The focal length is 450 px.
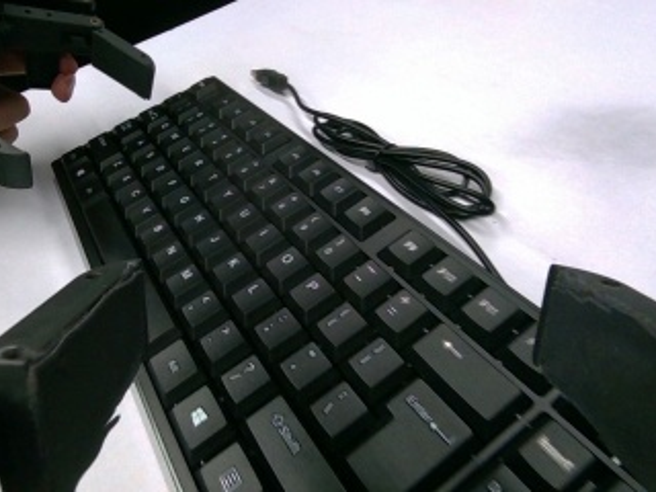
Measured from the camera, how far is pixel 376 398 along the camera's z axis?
0.466 ft

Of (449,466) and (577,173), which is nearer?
(449,466)

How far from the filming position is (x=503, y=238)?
199mm

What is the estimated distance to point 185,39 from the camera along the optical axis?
42.5 centimetres

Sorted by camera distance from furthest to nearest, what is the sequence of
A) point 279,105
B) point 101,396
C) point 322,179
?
point 279,105 > point 322,179 > point 101,396

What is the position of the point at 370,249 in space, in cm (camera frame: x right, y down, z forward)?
(1.7, 0.1, 18.5)

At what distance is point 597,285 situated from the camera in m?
0.08

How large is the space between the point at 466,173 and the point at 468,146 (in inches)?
1.48

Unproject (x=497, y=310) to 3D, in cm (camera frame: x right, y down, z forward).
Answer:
(5.6, 2.1, 15.2)

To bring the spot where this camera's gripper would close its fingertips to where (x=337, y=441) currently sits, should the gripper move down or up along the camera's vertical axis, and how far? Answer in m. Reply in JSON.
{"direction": "down", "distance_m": 0.052}

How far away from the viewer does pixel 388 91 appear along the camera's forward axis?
11.78 inches

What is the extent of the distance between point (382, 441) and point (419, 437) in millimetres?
11

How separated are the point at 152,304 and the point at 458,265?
0.12m

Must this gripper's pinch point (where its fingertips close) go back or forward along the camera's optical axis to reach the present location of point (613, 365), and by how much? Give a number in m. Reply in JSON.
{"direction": "back", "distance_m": 0.037}

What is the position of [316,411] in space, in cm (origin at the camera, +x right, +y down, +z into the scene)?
(-0.4, 5.2, 14.0)

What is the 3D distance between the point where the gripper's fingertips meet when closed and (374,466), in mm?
59

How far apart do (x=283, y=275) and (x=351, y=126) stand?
0.395 ft

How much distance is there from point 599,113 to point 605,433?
0.22m

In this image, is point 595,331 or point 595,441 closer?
point 595,331

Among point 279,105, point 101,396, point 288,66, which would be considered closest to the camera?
point 101,396

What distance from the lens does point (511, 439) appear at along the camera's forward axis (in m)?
0.13

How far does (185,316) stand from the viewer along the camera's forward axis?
174 mm

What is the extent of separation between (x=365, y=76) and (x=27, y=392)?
30.5 cm

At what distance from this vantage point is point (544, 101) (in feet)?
0.87

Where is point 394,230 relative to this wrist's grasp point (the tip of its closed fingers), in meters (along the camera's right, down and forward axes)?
(0.027, -0.013, 0.075)

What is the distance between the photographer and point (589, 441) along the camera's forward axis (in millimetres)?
125

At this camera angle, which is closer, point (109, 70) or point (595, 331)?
point (595, 331)
